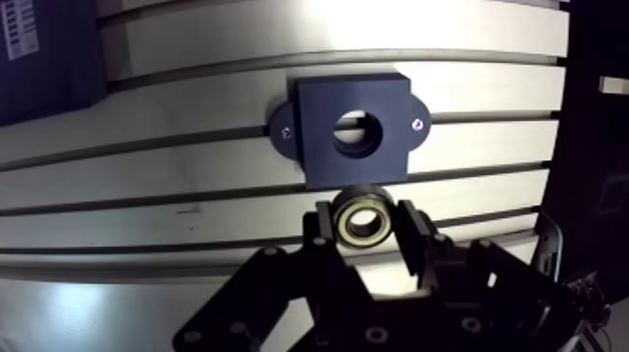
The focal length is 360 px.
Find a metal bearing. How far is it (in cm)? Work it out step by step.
Pixel: (365, 197)
Opposite edges: (362, 185), (362, 247)
Size in the image = 247 - 185 = 62 px
True size: about 3.1 cm
Distance = focal length * true size / size in the image = 360 * 3.1 / 62 = 18.0 cm
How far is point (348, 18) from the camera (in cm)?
22.6
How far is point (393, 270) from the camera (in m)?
0.316
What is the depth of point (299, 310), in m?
0.336
